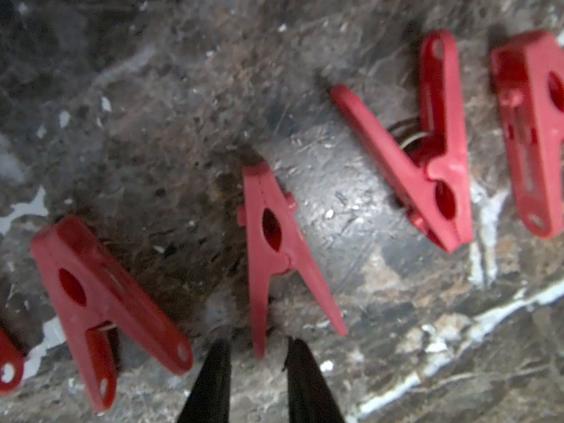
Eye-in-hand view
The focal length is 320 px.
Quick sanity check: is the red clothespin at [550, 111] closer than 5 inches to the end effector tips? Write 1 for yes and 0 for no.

1

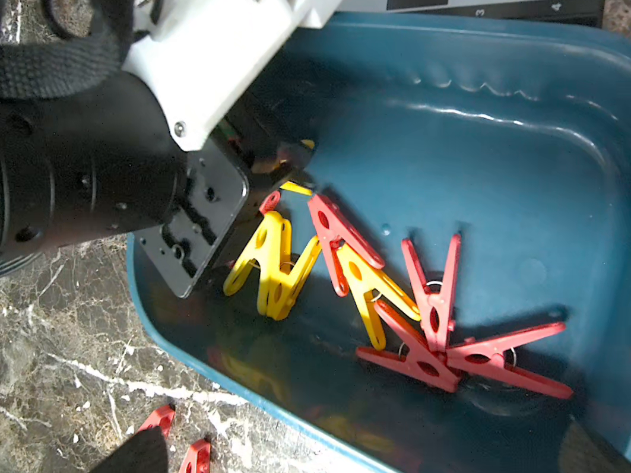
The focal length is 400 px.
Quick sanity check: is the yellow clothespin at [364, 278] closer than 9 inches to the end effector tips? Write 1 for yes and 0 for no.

1

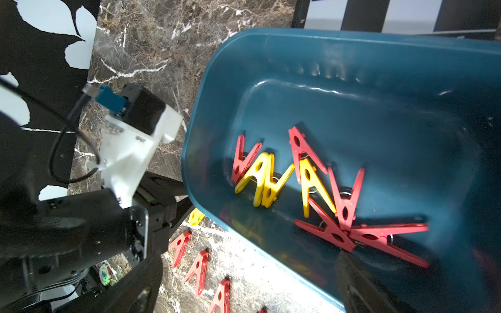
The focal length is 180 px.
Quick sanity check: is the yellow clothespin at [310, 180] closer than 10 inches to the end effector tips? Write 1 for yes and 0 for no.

1

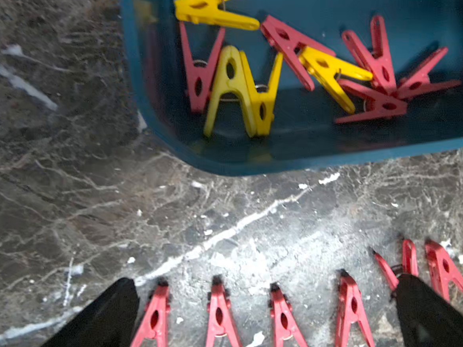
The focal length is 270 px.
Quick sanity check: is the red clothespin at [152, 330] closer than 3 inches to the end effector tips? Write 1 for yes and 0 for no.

0

